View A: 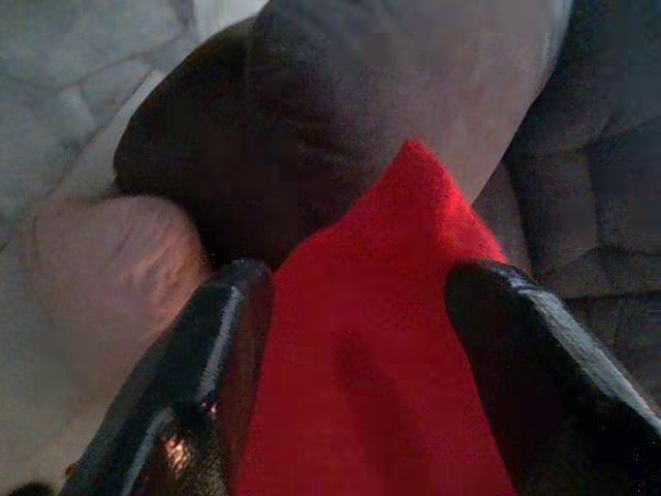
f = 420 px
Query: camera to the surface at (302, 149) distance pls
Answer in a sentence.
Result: I'd say 260 millimetres.
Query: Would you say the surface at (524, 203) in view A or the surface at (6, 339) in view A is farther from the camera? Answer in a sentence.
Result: That's the surface at (524, 203) in view A.
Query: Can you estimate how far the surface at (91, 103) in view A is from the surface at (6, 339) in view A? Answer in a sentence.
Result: I'd say 378 millimetres.
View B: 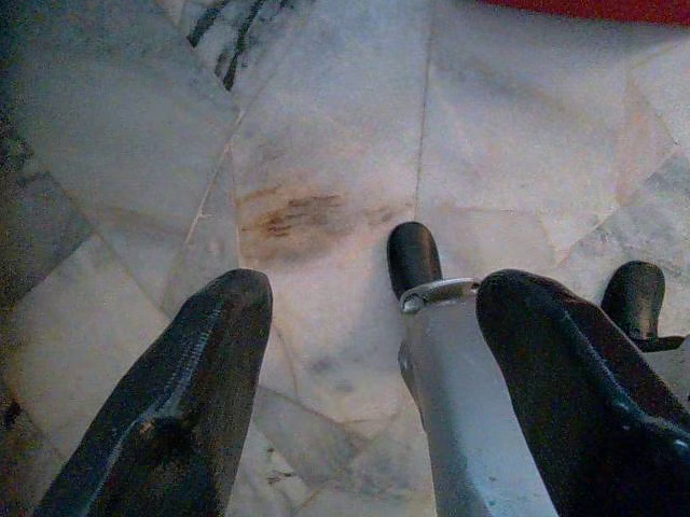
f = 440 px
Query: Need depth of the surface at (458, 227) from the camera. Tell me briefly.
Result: Depth: 624 millimetres.
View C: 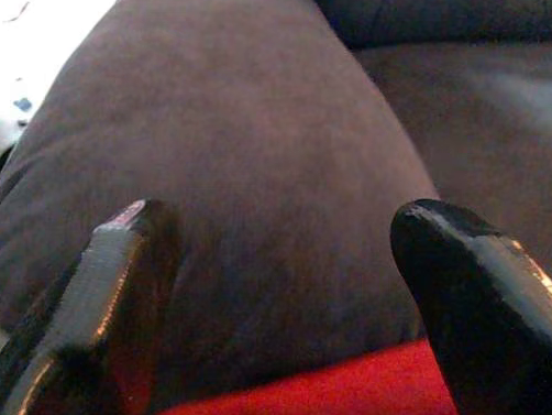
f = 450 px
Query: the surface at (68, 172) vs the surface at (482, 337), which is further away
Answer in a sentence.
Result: The surface at (68, 172) is further away.
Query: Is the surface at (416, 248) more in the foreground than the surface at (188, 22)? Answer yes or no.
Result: Yes.
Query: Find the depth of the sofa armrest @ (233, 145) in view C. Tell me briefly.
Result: Maybe 203 millimetres.
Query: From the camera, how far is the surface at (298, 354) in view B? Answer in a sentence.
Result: It's 655 millimetres away.
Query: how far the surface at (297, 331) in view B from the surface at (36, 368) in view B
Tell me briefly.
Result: roughly 456 millimetres
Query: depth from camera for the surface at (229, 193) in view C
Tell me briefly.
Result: 188 millimetres from the camera.
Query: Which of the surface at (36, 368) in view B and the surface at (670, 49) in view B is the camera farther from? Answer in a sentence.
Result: My answer is the surface at (36, 368) in view B.
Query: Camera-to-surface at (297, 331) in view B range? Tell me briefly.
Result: Around 652 millimetres.
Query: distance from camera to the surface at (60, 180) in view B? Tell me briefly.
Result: Roughly 673 millimetres from the viewpoint.
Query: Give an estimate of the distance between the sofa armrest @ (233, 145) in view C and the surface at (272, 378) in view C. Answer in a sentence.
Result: That's roughly 105 millimetres.
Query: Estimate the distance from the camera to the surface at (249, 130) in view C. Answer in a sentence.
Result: It's 212 millimetres away.
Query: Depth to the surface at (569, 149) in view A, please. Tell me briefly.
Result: About 689 millimetres from the camera.
